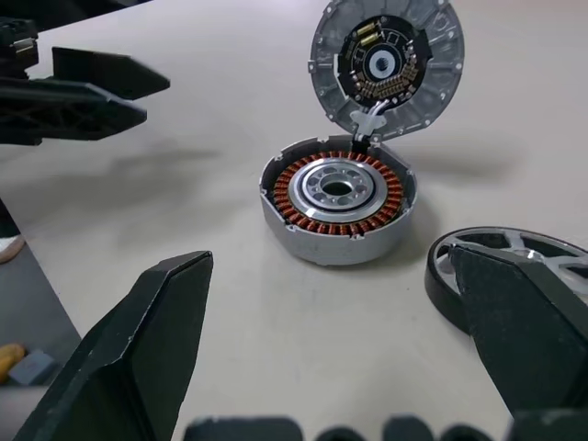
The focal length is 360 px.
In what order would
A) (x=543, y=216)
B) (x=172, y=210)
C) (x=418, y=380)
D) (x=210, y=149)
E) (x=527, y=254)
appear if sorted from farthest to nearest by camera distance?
(x=210, y=149), (x=172, y=210), (x=543, y=216), (x=527, y=254), (x=418, y=380)

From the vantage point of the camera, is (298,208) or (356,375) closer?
(356,375)

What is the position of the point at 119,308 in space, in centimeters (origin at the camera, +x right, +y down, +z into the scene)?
(-3.1, 1.6, 6.6)

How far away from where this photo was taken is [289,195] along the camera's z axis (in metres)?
0.215

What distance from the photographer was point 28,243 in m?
0.238

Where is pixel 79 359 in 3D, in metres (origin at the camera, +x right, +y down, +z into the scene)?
(-0.033, 0.022, 0.056)

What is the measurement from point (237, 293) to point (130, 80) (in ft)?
0.551

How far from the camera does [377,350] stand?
0.554ft

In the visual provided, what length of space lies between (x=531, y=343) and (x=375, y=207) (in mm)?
136

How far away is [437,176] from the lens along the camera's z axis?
24.8cm

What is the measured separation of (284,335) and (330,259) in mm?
47

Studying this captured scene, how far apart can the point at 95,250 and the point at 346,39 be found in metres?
0.206

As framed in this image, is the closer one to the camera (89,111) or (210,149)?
(89,111)

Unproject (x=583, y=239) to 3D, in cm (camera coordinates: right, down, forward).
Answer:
(16.3, 1.2, 19.8)

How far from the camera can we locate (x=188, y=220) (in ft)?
0.791

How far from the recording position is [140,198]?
0.261 metres

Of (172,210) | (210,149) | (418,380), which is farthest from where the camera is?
(210,149)

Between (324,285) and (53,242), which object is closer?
(324,285)

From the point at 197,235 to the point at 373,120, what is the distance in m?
0.133

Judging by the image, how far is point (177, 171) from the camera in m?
0.280

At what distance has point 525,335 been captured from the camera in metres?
0.073

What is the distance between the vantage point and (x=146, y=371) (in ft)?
0.202

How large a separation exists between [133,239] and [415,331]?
0.578ft
